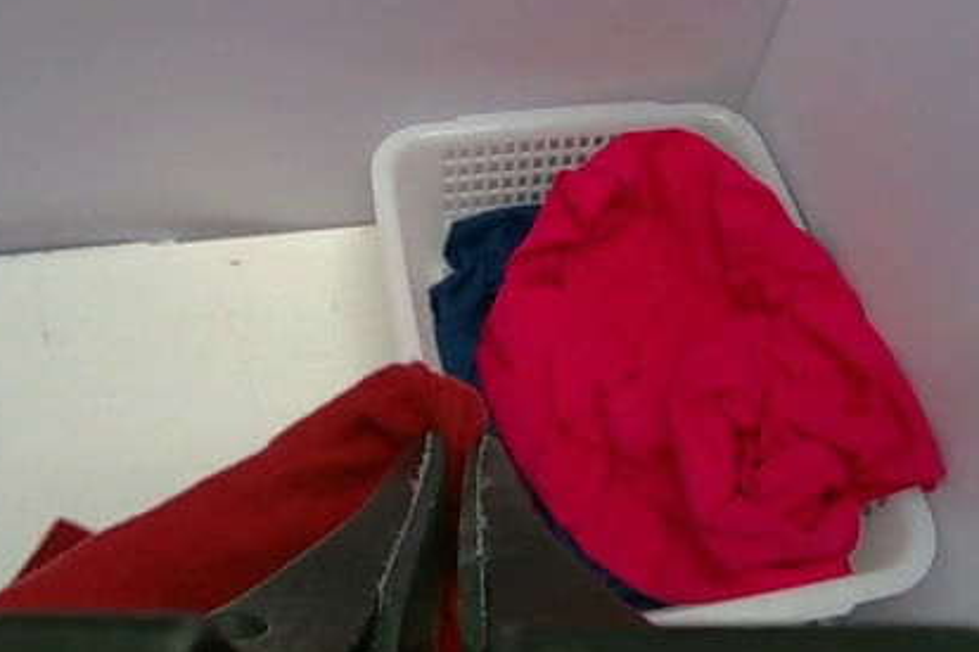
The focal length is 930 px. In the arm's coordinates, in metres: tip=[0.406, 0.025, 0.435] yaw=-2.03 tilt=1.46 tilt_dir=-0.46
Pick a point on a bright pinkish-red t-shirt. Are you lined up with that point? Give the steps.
Bright pinkish-red t-shirt: pixel (698, 366)
Where the gripper would land if it went straight down: (456, 458)
Error right in the image: about 0.143 m
Error up in the image: about 0.226 m
Image right, in the arm's axes = (cos(yaw), sin(yaw)) = (cos(-2.03), sin(-2.03)) = (-0.443, -0.896)
Image up, in the arm's axes = (-sin(yaw), cos(yaw)) = (0.896, -0.443)
Move = error right * image right + error up * image up = 0.143 * (-0.443, -0.896) + 0.226 * (0.896, -0.443) = (0.139, -0.228) m
Target = tip + move = (0.406, 0.025) + (0.139, -0.228) = (0.545, -0.203) m
Length of the move = sqrt(0.139^2 + (-0.228)^2) = 0.267 m
Lined up (within 0.02 m)? 0.267 >= 0.02, so no
